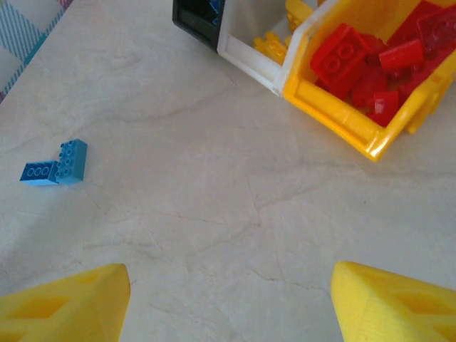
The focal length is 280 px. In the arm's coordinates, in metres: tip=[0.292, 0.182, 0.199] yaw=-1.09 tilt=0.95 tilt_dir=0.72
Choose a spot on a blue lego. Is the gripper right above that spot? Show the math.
Blue lego: pixel (38, 174)
Where the gripper would land: (296, 296)
Gap right in the picture ≈ -0.356 m
Gap up in the picture ≈ 0.173 m
Picture right, in the arm's axes = (cos(yaw), sin(yaw)) = (cos(-1.09), sin(-1.09)) = (0.462, -0.887)
Picture up, in the arm's axes = (-sin(yaw), cos(yaw)) = (0.887, 0.462)
Move = gap right · picture right + gap up · picture up = -0.356 · (0.462, -0.887) + 0.173 · (0.887, 0.462) = (-0.011, 0.396) m
Target = tip + move = (0.292, 0.182) + (-0.011, 0.396) = (0.281, 0.578) m
Length of the move = √((-0.011)² + 0.396²) = 0.396 m
Lined up (within 0.02 m)? 0.396 ≥ 0.02, so no
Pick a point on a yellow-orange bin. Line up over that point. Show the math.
Yellow-orange bin: pixel (379, 18)
Where the gripper would land: (296, 296)
Gap right in the picture ≈ 0.123 m
Gap up in the picture ≈ 0.260 m
Picture right, in the arm's axes = (cos(yaw), sin(yaw)) = (cos(-1.09), sin(-1.09)) = (0.462, -0.887)
Picture up, in the arm's axes = (-sin(yaw), cos(yaw)) = (0.887, 0.462)
Move = gap right · picture right + gap up · picture up = 0.123 · (0.462, -0.887) + 0.260 · (0.887, 0.462) = (0.287, 0.011) m
Target = tip + move = (0.292, 0.182) + (0.287, 0.011) = (0.579, 0.193) m
Length of the move = √(0.287² + 0.011²) = 0.287 m
Lined up already (within 0.02 m)? 0.287 ≥ 0.02, so no
